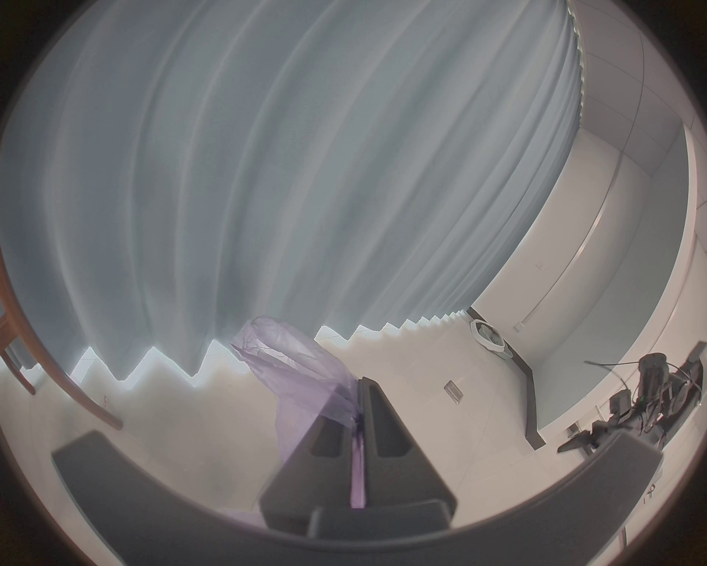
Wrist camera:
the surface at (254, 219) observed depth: 28.5 cm.
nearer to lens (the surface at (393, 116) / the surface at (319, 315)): The surface at (393, 116).
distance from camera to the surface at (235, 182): 24.8 cm.
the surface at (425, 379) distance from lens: 82.7 cm.
